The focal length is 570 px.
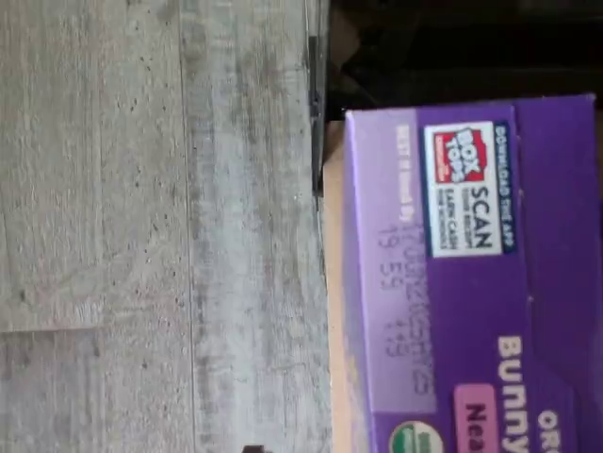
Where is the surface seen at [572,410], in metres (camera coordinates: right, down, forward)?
(0.048, 0.031, 0.104)

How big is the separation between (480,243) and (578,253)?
1.8 cm

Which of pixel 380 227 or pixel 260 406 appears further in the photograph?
pixel 260 406

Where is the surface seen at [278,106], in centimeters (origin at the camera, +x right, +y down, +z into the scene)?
(-2.1, -8.9, 38.9)

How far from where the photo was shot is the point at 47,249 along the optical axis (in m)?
0.380

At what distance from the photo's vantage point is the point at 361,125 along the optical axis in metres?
0.109

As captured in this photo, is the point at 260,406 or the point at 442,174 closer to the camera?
the point at 442,174

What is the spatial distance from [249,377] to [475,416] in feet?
0.942

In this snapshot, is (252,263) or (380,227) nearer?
(380,227)

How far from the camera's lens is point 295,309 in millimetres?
379

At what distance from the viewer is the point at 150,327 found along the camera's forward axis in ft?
1.237

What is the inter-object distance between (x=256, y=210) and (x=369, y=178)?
279 millimetres

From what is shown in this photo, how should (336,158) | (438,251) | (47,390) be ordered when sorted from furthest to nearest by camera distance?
(47,390) → (336,158) → (438,251)

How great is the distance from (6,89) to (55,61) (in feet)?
0.124

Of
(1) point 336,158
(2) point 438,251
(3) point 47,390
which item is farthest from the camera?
(3) point 47,390

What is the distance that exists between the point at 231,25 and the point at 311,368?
0.239 metres

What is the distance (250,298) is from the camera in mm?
379

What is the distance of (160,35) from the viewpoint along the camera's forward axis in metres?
0.391

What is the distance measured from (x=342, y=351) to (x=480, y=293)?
199 millimetres

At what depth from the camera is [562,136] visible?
0.353 ft

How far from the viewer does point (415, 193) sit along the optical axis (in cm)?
10.7

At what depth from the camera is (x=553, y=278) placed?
10.6 cm

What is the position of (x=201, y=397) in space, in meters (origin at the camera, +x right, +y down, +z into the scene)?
(-0.071, 0.105, 0.374)
